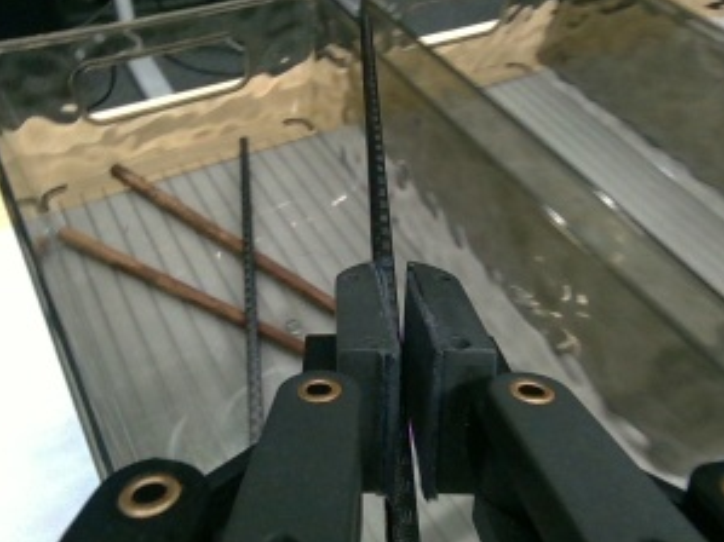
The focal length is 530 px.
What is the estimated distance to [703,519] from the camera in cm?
5.5

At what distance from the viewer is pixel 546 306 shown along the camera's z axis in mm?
198

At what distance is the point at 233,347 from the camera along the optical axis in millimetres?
215

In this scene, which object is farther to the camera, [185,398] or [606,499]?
[185,398]

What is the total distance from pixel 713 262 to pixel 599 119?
0.119m

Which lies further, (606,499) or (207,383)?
(207,383)

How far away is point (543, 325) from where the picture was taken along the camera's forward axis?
0.203 meters

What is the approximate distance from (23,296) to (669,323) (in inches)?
9.66

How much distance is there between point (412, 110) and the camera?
0.221 metres

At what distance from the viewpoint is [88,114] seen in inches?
9.44

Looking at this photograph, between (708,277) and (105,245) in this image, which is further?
(708,277)

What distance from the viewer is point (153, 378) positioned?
202 millimetres

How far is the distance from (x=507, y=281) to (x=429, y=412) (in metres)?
0.144

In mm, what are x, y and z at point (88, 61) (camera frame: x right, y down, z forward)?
(-118, -91, 223)

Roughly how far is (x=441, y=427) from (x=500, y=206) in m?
0.136

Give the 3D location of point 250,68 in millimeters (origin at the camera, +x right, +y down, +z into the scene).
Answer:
(-57, -103, 267)

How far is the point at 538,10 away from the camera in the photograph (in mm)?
348

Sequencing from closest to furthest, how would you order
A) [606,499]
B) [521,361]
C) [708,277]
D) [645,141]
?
[606,499], [521,361], [708,277], [645,141]

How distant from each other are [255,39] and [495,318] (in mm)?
176

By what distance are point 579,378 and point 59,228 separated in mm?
235

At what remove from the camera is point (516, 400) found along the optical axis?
0.223 feet

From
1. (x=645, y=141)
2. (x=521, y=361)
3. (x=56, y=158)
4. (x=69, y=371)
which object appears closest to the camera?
(x=69, y=371)

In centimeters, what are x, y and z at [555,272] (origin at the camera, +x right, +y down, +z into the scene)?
(6.8, 0.0, 18.7)
